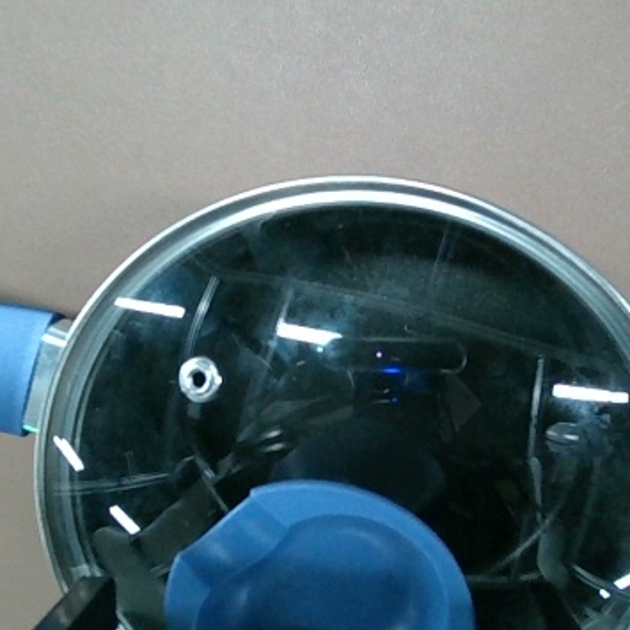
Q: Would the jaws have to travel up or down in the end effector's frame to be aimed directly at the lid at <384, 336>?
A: Up.
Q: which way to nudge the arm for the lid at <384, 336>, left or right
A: Right.
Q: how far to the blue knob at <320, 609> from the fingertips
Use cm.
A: 3.0 centimeters.
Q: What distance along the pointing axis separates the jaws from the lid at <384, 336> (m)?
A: 0.016 meters.
